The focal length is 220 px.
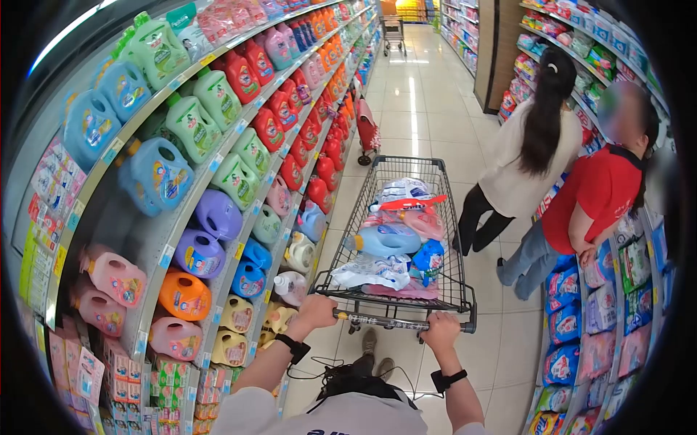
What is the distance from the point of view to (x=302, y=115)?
1.401 m

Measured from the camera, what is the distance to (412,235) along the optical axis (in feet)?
2.912

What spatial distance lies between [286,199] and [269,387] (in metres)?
1.123

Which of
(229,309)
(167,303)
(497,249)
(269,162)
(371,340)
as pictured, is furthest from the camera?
(497,249)

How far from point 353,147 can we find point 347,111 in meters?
0.405

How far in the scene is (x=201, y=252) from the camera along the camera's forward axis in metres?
0.738

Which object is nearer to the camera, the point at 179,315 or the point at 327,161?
the point at 179,315

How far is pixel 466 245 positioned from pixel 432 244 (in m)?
0.674

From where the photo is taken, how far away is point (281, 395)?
1080 mm

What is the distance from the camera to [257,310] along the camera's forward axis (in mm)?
1064

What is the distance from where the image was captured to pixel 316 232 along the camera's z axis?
5.273 feet

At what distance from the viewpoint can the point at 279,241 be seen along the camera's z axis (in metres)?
1.267

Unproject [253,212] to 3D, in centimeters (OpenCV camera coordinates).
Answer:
(-42.7, 1.6, 100.8)

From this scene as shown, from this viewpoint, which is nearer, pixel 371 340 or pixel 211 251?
pixel 211 251

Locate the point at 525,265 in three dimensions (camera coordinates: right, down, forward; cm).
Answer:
(123.9, 38.2, 110.5)

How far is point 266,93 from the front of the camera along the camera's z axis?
992 millimetres

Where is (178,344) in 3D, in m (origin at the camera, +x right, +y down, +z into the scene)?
(-0.614, 0.504, 0.545)

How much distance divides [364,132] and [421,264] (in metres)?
1.311

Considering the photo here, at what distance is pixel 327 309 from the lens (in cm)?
55.4

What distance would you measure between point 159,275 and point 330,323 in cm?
55.1

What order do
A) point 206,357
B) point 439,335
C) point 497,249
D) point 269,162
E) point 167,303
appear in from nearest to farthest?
point 439,335 < point 167,303 < point 206,357 < point 269,162 < point 497,249

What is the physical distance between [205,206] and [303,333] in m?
0.608

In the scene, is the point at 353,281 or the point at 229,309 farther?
the point at 229,309
